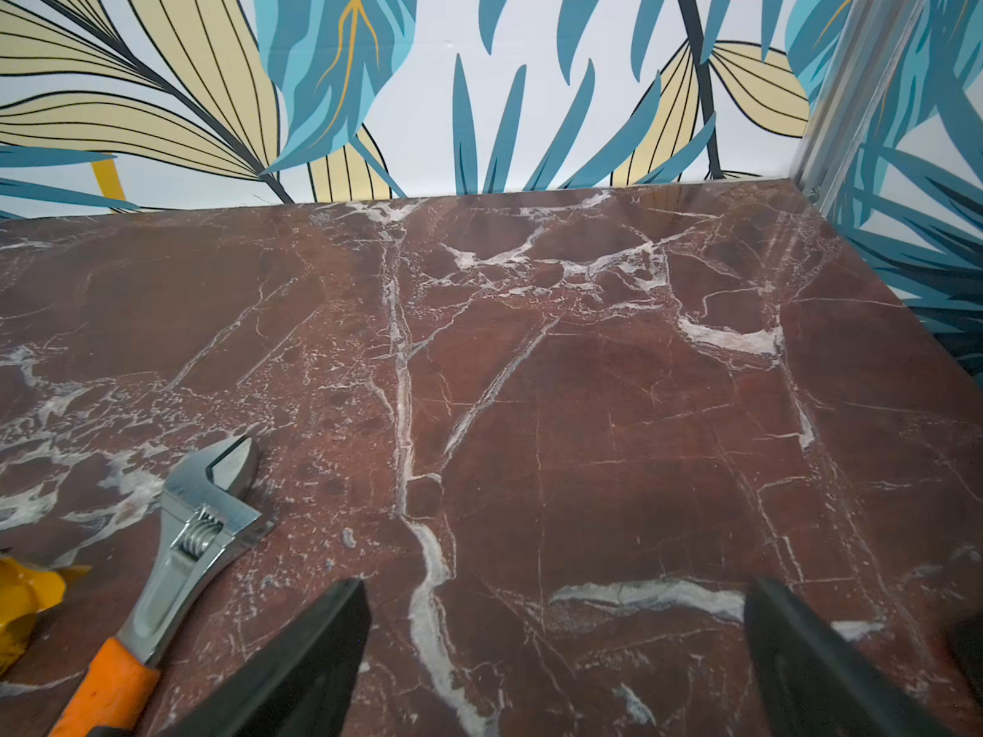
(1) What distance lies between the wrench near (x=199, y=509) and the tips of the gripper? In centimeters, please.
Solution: 18.3 cm
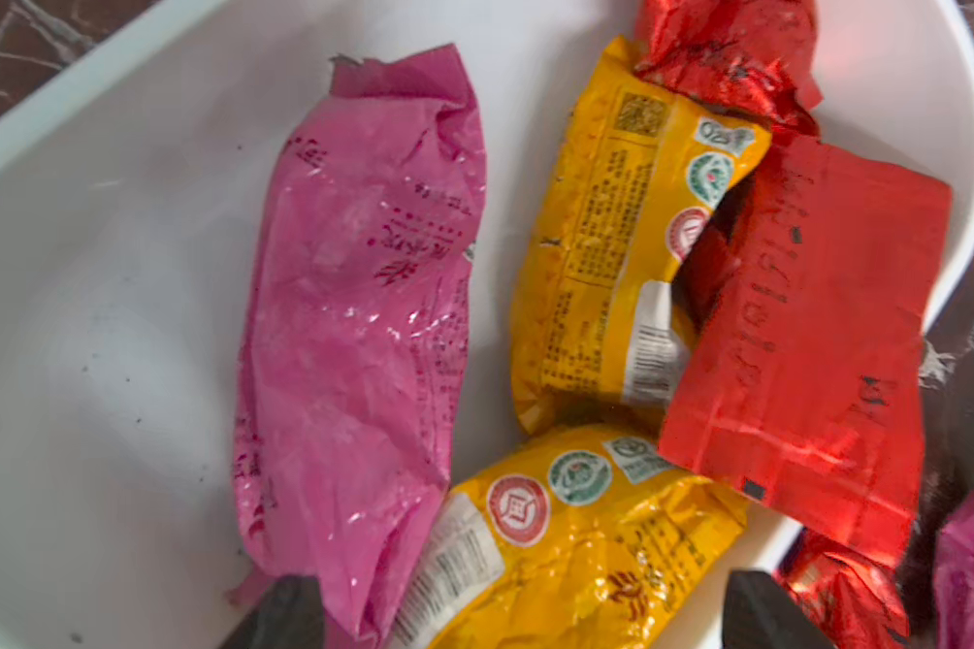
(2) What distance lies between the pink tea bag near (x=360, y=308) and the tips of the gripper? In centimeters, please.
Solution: 6.2 cm
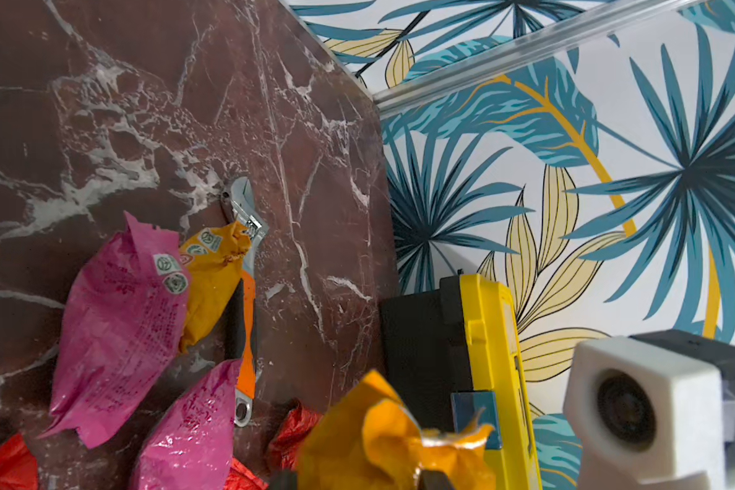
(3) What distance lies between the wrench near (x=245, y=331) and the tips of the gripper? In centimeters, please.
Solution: 27.3 cm
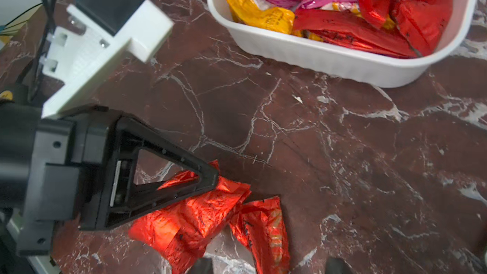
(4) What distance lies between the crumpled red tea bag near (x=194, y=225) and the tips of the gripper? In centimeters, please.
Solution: 11.1 cm
